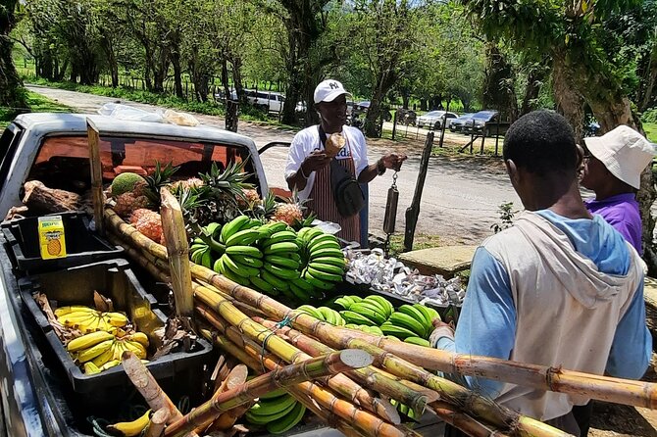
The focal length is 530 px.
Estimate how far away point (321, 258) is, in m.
2.885
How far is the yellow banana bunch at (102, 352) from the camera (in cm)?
252.1
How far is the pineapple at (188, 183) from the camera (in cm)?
372.5
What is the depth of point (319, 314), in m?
2.475
